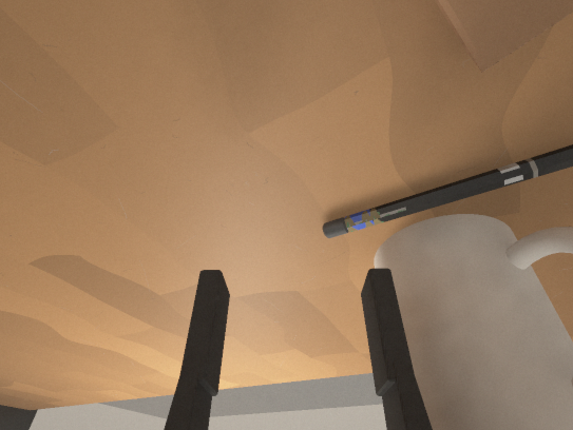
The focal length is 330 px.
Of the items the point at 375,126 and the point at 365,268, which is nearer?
the point at 375,126

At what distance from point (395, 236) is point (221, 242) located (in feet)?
0.29

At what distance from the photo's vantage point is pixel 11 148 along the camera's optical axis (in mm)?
127

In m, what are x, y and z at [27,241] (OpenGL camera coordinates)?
(-0.138, -0.014, -0.177)

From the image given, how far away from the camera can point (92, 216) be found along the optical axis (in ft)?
0.52

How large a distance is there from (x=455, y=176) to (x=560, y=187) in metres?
0.05

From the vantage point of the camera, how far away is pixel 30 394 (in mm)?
473

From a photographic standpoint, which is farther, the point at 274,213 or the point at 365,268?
the point at 365,268

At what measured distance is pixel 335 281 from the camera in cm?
20.6

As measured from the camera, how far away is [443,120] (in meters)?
0.11

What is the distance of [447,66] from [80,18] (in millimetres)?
108

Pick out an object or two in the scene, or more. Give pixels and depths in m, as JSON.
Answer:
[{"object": "mug", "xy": [500, 338], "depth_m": 0.118}, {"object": "pencil", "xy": [471, 187], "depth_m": 0.131}]

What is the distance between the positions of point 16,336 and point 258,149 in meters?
0.31

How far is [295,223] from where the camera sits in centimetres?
16.1

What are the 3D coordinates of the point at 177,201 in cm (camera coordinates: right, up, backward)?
(-4.9, 0.6, -15.0)

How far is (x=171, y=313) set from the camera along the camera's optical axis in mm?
247

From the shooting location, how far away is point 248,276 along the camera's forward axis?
20.2 cm
